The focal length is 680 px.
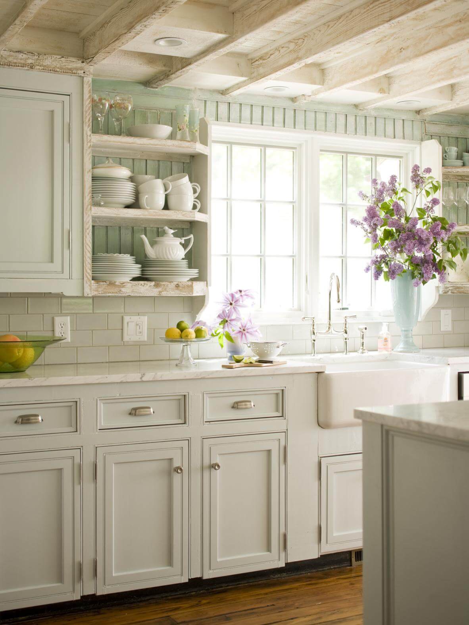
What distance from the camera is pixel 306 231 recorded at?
151 inches

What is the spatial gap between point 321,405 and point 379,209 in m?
1.28

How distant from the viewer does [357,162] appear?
404 cm

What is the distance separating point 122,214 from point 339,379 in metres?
1.23

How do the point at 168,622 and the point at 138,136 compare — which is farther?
the point at 138,136

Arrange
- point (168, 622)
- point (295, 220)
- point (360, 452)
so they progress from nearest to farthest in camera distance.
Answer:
point (168, 622) < point (360, 452) < point (295, 220)

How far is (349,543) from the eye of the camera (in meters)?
3.17

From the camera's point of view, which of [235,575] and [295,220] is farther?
[295,220]

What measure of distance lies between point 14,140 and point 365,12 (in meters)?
1.50

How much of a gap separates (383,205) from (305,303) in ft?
2.23

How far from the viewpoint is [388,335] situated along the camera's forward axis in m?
3.76

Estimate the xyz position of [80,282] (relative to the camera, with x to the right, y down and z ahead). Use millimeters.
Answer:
(-669, -129, 2980)

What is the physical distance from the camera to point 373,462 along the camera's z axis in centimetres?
184

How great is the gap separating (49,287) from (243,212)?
4.07ft

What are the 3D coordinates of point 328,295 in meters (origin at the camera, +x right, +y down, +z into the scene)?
(0.51, -0.09, 3.73)

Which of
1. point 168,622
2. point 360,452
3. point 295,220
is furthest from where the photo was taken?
point 295,220

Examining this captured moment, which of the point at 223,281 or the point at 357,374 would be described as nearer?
the point at 357,374

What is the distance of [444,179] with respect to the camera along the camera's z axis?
4.14 meters

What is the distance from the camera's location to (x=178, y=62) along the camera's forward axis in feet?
10.3

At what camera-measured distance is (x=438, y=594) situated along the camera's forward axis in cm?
165

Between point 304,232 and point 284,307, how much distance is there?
44 centimetres

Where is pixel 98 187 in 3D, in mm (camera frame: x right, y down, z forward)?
(-620, -570, 3135)

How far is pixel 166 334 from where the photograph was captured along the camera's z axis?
3.11 meters
